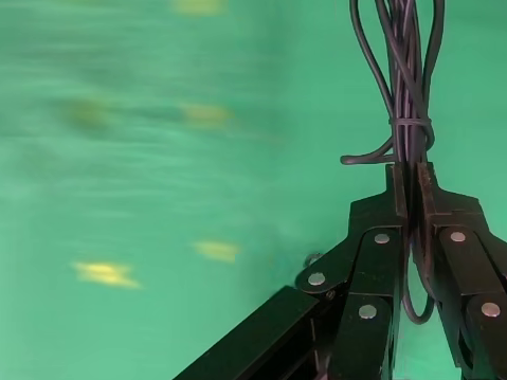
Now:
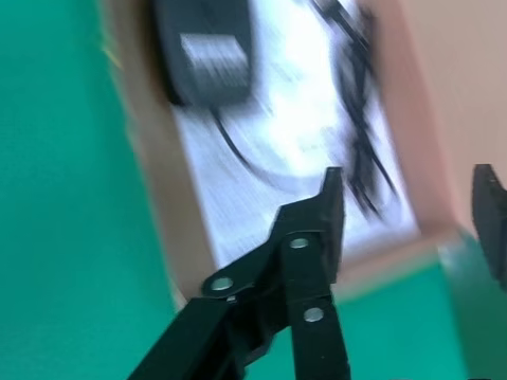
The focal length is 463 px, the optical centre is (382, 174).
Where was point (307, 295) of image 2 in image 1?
on the gripper
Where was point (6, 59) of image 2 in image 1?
out of view
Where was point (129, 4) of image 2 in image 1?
out of view
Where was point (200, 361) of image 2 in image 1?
on the gripper
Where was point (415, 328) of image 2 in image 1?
out of view
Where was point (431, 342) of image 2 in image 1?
out of view
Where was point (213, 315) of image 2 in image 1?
on the gripper
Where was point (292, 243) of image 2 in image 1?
on the gripper
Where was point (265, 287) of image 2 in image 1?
on the gripper
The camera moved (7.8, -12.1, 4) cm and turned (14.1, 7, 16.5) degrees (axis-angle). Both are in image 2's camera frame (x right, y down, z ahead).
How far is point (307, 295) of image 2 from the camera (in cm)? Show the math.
In image 1: it moves with the camera, so can't triangulate
Depth by eye: about 9.8 cm
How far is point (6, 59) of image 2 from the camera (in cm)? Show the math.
In image 1: out of view, so can't triangulate
Depth by eye: about 24.3 cm
